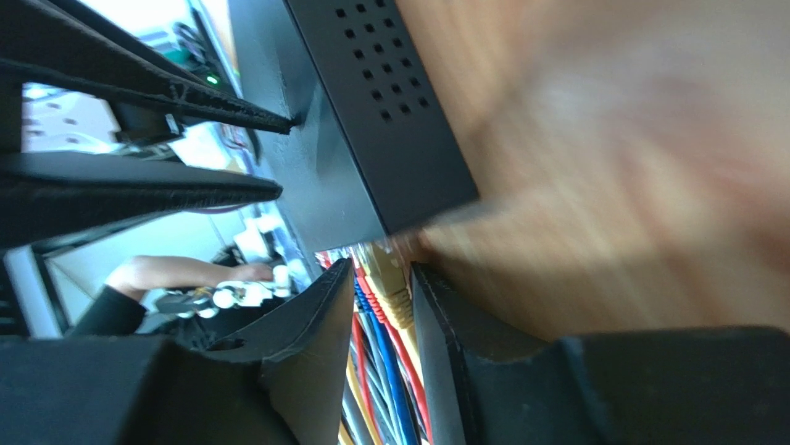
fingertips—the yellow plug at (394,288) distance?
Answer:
The yellow plug at (394,288) is 0.8 cm away.
